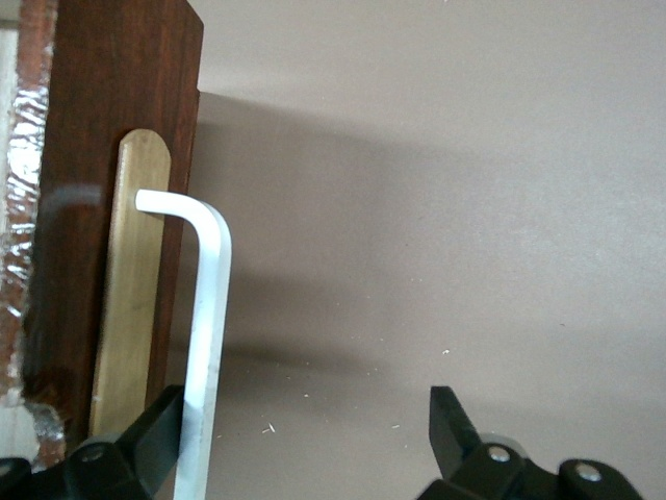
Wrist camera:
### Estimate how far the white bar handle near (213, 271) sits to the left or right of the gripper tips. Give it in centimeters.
For the white bar handle near (213, 271): 3.1 centimeters to the left.

